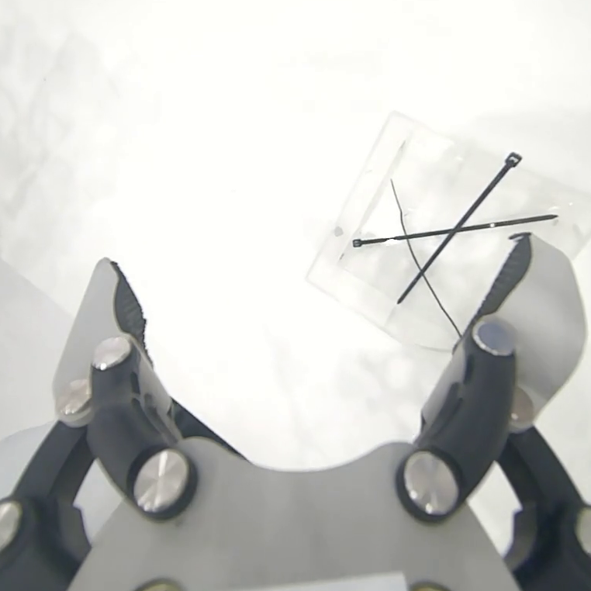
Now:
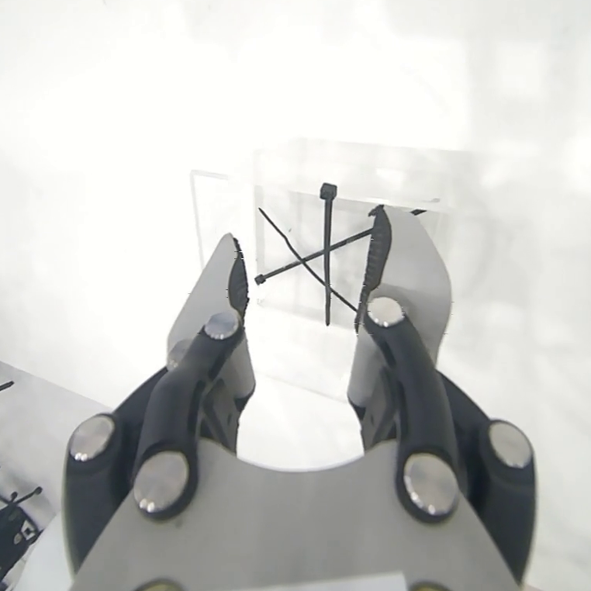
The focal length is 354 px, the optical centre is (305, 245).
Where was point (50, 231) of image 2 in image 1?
[161, 154]
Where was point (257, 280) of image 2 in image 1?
[355, 243]
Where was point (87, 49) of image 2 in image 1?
[294, 21]
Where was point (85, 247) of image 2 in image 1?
[188, 177]
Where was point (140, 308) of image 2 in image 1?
[212, 248]
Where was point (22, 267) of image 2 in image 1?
[107, 180]
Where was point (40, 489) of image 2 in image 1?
out of view
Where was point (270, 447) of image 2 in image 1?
[275, 428]
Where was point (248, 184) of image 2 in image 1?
[384, 162]
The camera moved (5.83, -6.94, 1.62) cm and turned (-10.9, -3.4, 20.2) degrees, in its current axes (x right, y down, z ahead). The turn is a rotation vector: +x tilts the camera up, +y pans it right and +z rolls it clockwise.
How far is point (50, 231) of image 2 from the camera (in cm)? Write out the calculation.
Same point in image 1: (161, 154)
Lens distortion: too large to triangulate
Depth by eye ≈ 24.3 cm
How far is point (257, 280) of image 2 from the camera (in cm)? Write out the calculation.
Same point in image 1: (355, 243)
Lens distortion: small
Corrected for the turn = (355, 243) rotated by (10.9, 3.4, -20.2) degrees = (362, 154)
Shift in y = 154 − 280 = -126 px
Pixels from centre = 154 − 245 = -91 px
Depth = (focal length × move down − pixels from centre × move ahead) / shift = (354 × (-6.94) − (-91) × 1.62) / (-126) = (-2456.76 − (-147.42)) / (-126) = -2309.34 / (-126) = 18.3 cm
